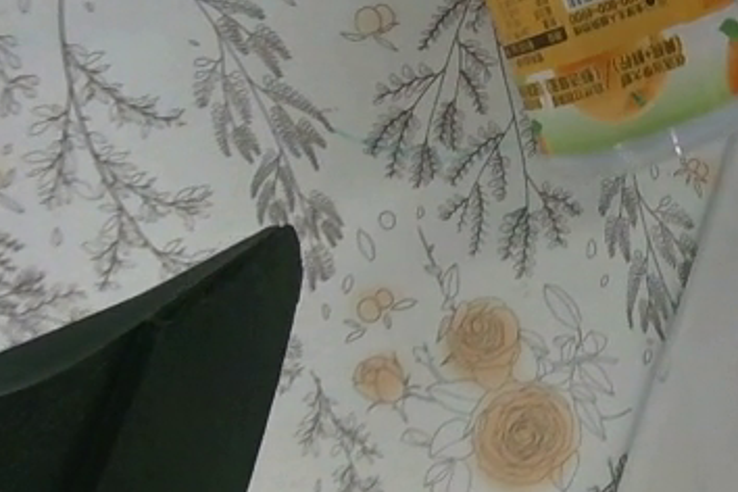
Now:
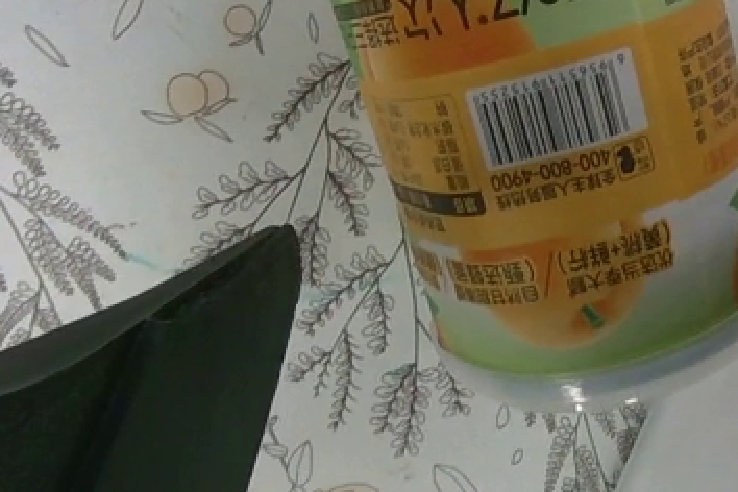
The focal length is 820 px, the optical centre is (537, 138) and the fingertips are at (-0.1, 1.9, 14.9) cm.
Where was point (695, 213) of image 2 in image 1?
[696, 32]
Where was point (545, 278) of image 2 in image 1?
[606, 76]
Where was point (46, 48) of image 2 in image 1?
out of view
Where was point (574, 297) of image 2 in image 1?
[625, 87]
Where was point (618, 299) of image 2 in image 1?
[652, 86]
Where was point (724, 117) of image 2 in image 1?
out of view
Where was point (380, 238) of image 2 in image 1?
[497, 116]
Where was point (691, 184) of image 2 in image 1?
[691, 13]
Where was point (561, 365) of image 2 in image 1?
[622, 134]
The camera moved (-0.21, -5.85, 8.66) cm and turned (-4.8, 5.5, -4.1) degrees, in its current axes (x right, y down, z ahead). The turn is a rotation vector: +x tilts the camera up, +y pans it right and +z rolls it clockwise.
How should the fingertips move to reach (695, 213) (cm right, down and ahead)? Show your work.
Match in image 1: (696, 32)
Lens distortion: small
Corrected for the turn = (696, 32) rotated by (4.8, -5.5, 4.1) degrees = (627, -28)
Shift in y = -28 - 213 = -241 px
Pixels from centre = -28 - 138 = -166 px
Depth = (focal length * move down - pixels from centre * move ahead) / shift = (820 * (-5.85) - (-166) * 8.66) / (-241) = (-4797 - (-1437.56)) / (-241) = -3359.44 / (-241) = 13.9 cm
Right of the camera = (x - centre x) * depth / focal length = (695 - 537) * 13.9 / 820 = 2.7 cm
Down from the camera = (y - centre y) * depth / focal length = (213 - 138) * 13.9 / 820 = 1.3 cm
From the fingertips = (right, down, depth) - fingertips = (2.7, 1.3, 13.9) - (-0.1, 1.9, 14.9) = (2.8, -0.6, -1.0) cm
Is that point where the fingertips would close? maybe
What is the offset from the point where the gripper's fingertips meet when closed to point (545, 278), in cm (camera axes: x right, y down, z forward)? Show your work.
Match in image 1: (606, 76)
Lens distortion: small
Corrected for the turn = (606, 76) rotated by (4.8, -5.5, 4.1) degrees = (534, 9)
Shift in y = 9 - 278 = -269 px
Pixels from centre = 9 - 138 = -129 px
Depth = (focal length * move down - pixels from centre * move ahead) / shift = (820 * (-5.85) - (-129) * 8.66) / (-269) = (-4797 - (-1117.14)) / (-269) = -3679.86 / (-269) = 13.7 cm
Right of the camera = (x - centre x) * depth / focal length = (545 - 537) * 13.7 / 820 = 0.1 cm
Down from the camera = (y - centre y) * depth / focal length = (278 - 138) * 13.7 / 820 = 2.3 cm
From the fingertips = (right, down, depth) - fingertips = (0.1, 2.3, 13.7) - (-0.1, 1.9, 14.9) = (0.2, 0.4, -1.2) cm
Is that point where the fingertips would close? yes
